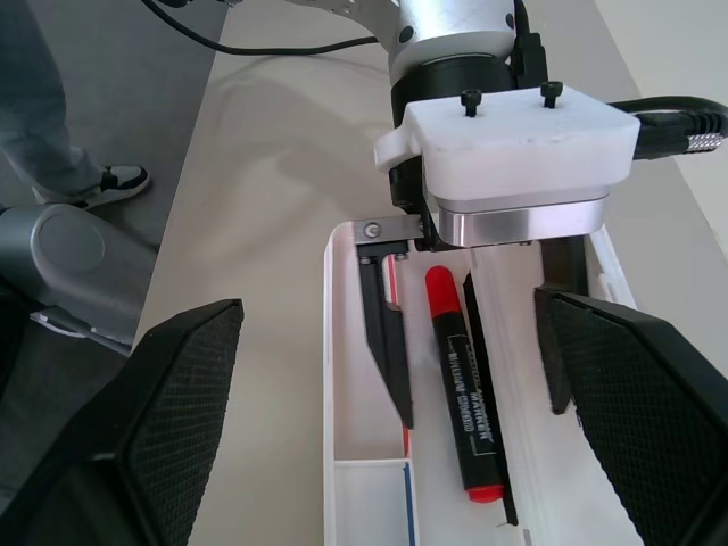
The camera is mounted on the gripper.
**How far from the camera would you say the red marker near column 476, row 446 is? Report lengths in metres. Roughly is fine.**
around 0.22 metres

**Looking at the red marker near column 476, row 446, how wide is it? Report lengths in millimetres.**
around 18 millimetres

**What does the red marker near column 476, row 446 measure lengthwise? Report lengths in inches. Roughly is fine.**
around 5 inches

